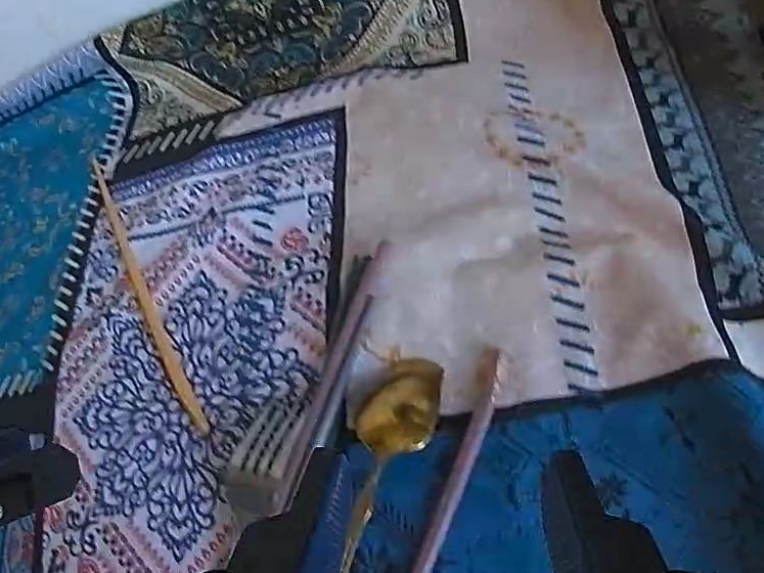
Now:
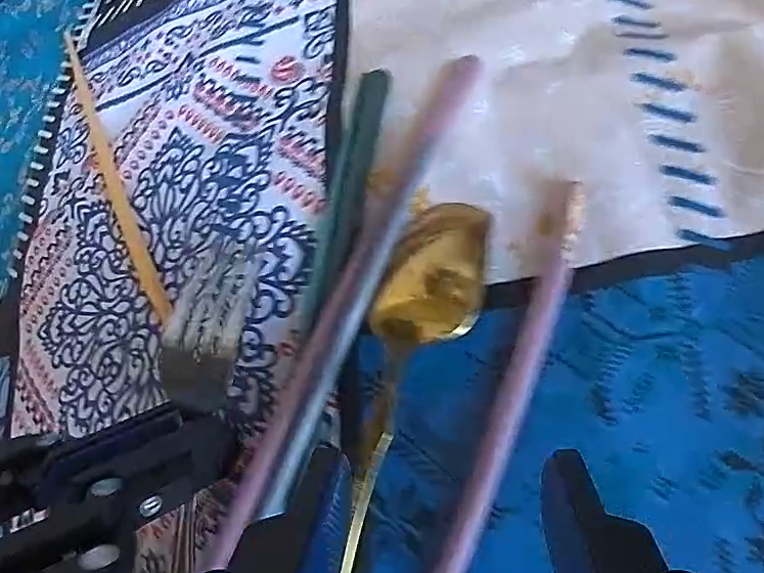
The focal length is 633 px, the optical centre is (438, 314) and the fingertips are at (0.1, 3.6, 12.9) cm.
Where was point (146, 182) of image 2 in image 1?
[177, 312]
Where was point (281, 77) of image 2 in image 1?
[290, 245]
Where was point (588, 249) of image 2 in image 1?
[506, 396]
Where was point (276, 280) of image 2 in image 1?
[288, 402]
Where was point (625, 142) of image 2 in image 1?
[538, 323]
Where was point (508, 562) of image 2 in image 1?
out of view
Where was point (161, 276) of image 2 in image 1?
[192, 389]
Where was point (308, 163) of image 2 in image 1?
[313, 318]
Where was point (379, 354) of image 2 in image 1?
[365, 457]
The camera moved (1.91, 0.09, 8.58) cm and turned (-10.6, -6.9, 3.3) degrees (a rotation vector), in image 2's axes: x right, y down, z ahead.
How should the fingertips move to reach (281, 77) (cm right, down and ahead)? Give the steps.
Match in image 1: (290, 245)
Lens distortion: too large to triangulate
Estimated depth ~ 22.6 cm
Right of the camera ~ -6.0 cm
Down from the camera ~ -9.1 cm
From the fingertips = (right, down, depth) - fingertips = (-6.0, -9.1, 22.6) - (0.1, 3.6, 12.9) = (-6.1, -12.7, 9.7) cm
Between the fingers? no
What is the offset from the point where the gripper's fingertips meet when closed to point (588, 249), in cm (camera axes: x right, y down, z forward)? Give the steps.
Match in image 1: (506, 396)
Lens distortion: too large to triangulate
Estimated depth ~ 16.6 cm
Right of the camera = (x - centre x) * depth / focal length = (588 - 438) * 16.6 / 633 = 3.9 cm
Down from the camera = (y - centre y) * depth / focal length = (249 - 314) * 16.6 / 633 = -1.7 cm
From the fingertips = (right, down, depth) - fingertips = (3.9, -1.7, 16.6) - (0.1, 3.6, 12.9) = (3.8, -5.3, 3.7) cm
Between the fingers? no
